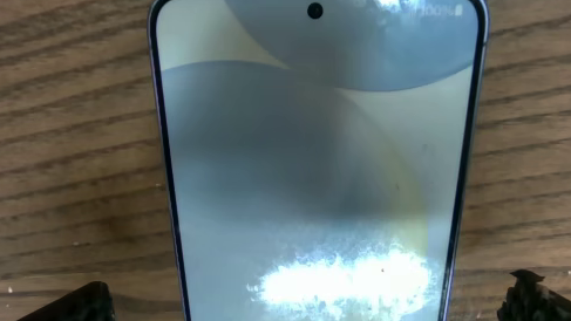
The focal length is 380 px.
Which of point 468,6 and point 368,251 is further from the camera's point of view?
point 368,251

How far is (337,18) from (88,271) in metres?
0.10

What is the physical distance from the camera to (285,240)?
0.10m

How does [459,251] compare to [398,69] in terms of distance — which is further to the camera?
[459,251]

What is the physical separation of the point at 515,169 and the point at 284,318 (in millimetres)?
77

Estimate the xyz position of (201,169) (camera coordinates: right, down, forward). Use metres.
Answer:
(-0.021, 0.002, 0.097)

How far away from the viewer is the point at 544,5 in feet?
0.29

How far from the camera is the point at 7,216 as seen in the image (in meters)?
0.11

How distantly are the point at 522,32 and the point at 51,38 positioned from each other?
0.12 metres

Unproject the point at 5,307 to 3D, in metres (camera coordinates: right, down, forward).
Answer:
(-0.089, 0.047, 0.122)

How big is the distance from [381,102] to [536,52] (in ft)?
0.14

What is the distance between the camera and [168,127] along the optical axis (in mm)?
95

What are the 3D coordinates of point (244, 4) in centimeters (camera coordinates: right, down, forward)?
(-0.9, -3.5, 8.5)

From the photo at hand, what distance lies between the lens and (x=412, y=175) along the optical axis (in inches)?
3.79

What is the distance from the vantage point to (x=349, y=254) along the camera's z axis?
0.339ft

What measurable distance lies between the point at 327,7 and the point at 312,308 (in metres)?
0.08

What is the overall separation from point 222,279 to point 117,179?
0.04 m

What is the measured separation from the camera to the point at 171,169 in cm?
9.8

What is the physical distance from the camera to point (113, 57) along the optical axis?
9.7cm

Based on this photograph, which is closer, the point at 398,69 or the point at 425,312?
the point at 398,69

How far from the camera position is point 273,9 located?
8.5cm
